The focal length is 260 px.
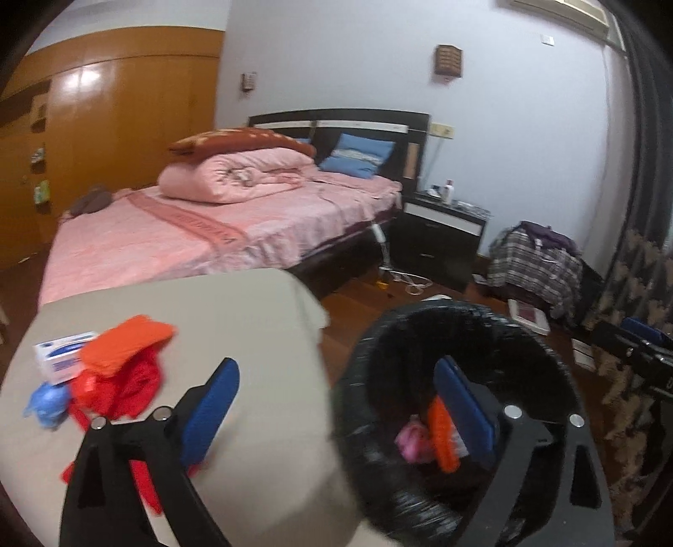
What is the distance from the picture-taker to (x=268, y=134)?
3.508 feet

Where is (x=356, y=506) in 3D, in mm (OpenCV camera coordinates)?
(16, 178, 152)

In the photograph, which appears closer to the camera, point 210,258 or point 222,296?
point 222,296

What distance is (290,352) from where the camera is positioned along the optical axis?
0.30m

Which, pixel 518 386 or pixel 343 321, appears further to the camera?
pixel 343 321

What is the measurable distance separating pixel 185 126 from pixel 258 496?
11.851 feet

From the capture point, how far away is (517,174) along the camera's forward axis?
4.086 feet

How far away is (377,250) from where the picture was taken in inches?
59.43

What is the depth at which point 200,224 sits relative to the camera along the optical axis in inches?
32.04

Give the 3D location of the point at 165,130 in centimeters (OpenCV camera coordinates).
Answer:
(-207.1, -189.3, 217.3)

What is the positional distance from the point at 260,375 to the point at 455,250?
1365mm

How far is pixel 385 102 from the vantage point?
153.1cm

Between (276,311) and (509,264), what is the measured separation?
55.23 inches

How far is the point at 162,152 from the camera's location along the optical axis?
2.29m

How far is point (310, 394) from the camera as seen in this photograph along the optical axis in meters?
0.25

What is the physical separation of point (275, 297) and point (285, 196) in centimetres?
92.3

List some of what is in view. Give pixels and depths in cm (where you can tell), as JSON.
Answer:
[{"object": "desk", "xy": [236, 320], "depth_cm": 33.6}, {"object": "blue scrap", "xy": [46, 400]}, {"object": "small box", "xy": [59, 354]}]

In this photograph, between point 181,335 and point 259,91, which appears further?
point 259,91
